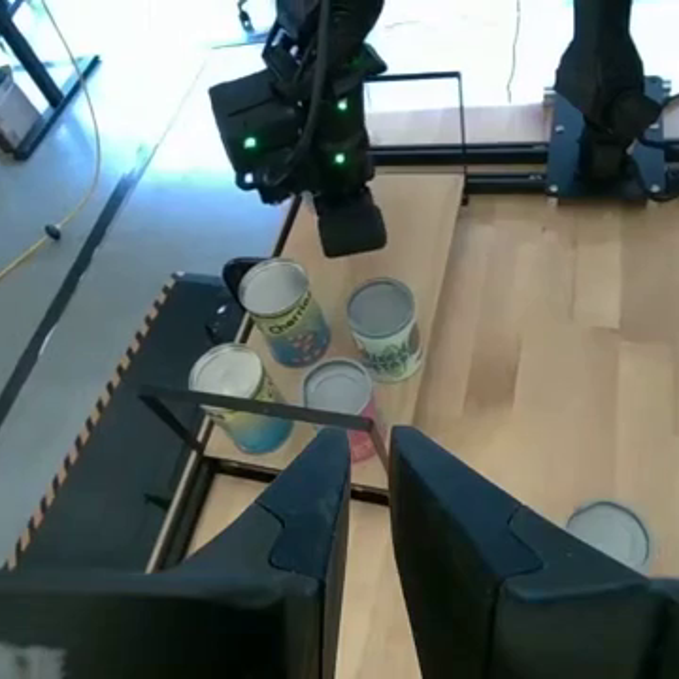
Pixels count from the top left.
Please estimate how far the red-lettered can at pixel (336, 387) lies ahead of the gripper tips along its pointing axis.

38.4 centimeters

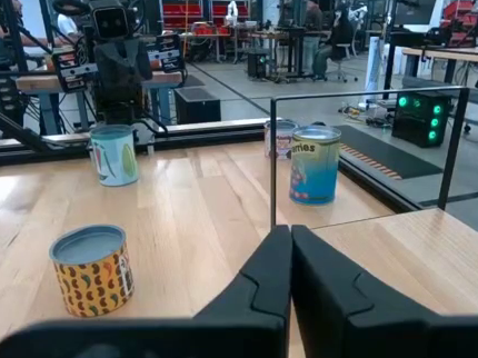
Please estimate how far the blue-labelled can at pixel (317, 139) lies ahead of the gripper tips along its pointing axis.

37.0 centimeters

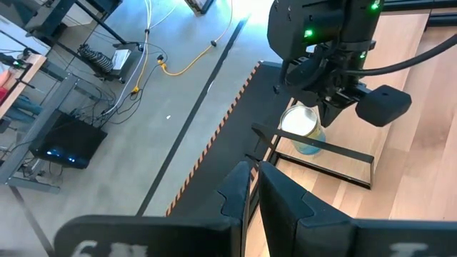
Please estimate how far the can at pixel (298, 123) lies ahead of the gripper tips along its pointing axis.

31.0 centimeters

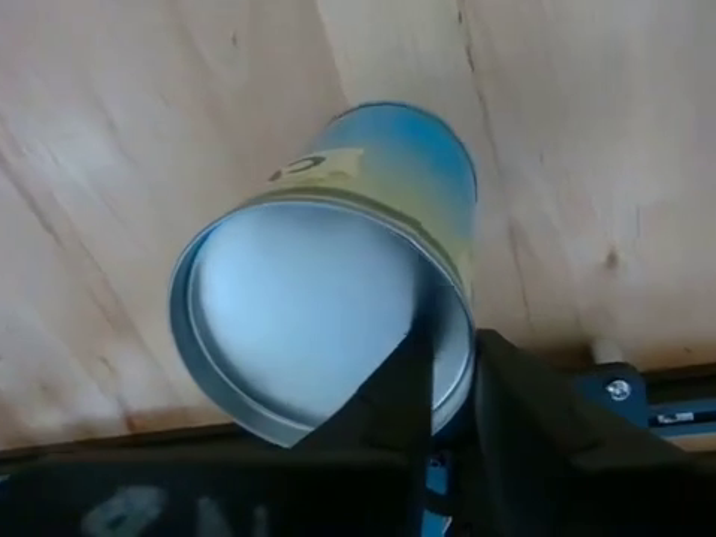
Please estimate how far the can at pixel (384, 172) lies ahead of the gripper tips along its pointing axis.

1.1 centimeters

